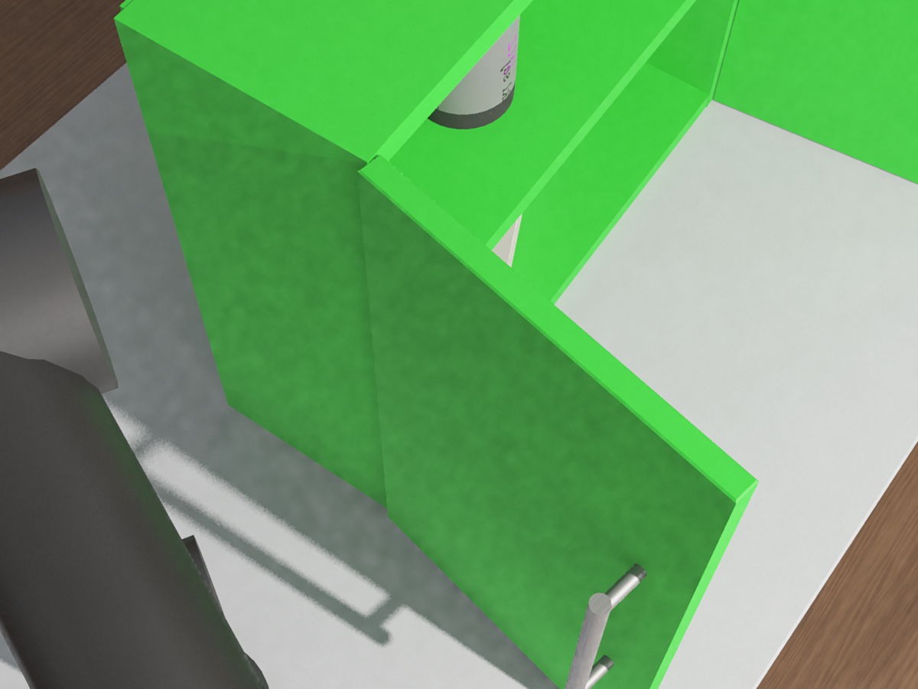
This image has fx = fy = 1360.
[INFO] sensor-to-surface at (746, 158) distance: 1126 mm
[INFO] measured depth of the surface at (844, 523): 964 mm
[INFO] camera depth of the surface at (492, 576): 855 mm
